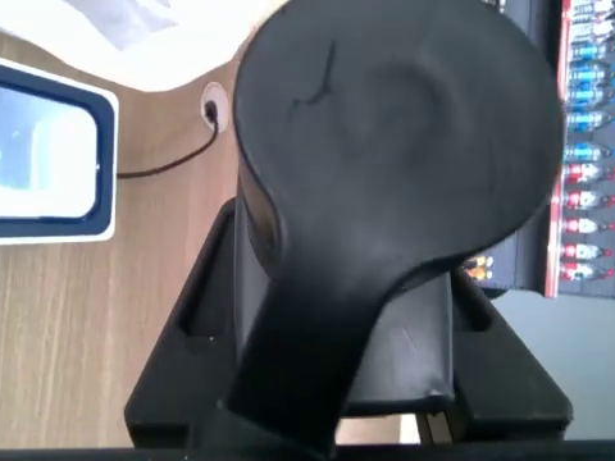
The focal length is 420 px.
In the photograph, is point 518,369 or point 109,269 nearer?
point 518,369

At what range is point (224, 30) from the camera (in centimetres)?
32.6

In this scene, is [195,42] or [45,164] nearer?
[45,164]

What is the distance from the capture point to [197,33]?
1.039ft

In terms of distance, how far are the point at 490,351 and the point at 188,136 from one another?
15.90 inches

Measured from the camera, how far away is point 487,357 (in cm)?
7.8

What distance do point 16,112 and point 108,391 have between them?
9.98 inches

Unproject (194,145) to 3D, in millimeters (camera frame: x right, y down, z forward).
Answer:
(-122, -91, 440)

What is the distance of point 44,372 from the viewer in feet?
0.971

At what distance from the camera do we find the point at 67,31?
216 millimetres

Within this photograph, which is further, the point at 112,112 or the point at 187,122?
the point at 187,122

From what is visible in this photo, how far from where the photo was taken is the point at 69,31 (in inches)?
8.58

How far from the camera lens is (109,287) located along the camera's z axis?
0.348 metres

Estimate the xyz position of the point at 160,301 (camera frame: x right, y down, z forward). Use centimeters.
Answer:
(-14.8, 7.1, 41.2)

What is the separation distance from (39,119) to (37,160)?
22mm

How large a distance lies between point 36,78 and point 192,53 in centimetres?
12.5

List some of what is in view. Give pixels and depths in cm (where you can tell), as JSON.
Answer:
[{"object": "scan box", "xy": [23, 153], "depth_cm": 21.1}, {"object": "scanner", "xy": [395, 141]}]

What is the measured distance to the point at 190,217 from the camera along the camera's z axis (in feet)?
1.462
